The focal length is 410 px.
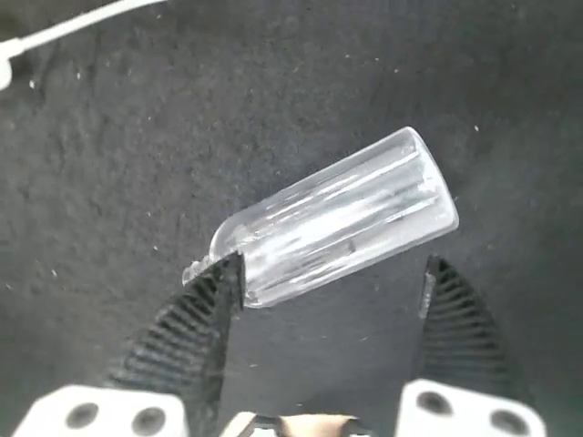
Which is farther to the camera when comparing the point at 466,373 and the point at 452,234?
the point at 452,234

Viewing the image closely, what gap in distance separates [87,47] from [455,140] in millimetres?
150

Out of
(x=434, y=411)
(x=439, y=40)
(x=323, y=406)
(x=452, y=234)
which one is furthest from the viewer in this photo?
(x=323, y=406)

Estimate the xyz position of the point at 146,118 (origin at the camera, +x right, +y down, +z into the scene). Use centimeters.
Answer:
(-5.8, -4.0, 17.2)

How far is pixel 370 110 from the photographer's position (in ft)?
0.536

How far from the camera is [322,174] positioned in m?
0.175

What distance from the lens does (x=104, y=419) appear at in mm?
72

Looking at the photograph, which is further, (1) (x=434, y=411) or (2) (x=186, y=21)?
(2) (x=186, y=21)

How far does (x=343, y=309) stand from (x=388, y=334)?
0.026 metres

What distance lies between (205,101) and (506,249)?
0.144 m

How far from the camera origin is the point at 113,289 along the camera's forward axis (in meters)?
0.208

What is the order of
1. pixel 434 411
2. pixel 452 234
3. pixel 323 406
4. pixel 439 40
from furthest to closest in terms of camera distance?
pixel 323 406, pixel 452 234, pixel 439 40, pixel 434 411

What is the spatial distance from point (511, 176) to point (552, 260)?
4.6cm

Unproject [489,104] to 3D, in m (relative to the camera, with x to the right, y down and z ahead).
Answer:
(0.078, -0.042, 0.159)

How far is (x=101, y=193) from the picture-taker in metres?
0.187

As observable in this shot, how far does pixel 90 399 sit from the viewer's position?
75mm

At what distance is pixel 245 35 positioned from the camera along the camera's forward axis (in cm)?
15.6

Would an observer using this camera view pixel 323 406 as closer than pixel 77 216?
No

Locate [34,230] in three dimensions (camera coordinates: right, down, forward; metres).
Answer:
(-0.120, 0.008, 0.198)

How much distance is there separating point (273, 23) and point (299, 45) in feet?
0.040

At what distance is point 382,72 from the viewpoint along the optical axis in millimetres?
158

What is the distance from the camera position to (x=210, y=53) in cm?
16.0

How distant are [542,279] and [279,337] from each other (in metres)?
0.126
